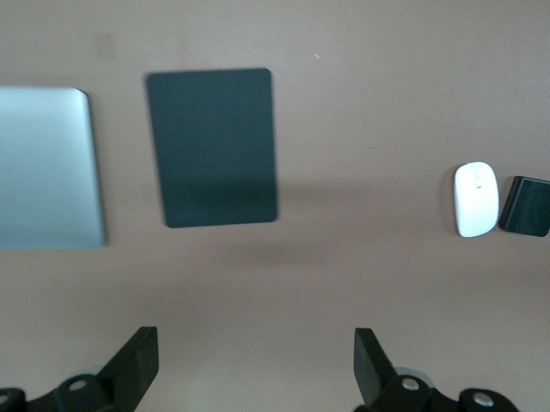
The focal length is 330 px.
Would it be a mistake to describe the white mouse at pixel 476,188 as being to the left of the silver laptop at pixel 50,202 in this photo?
yes
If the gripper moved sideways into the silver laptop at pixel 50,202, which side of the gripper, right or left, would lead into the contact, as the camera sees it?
left
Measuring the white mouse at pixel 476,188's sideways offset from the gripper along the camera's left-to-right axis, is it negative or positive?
positive
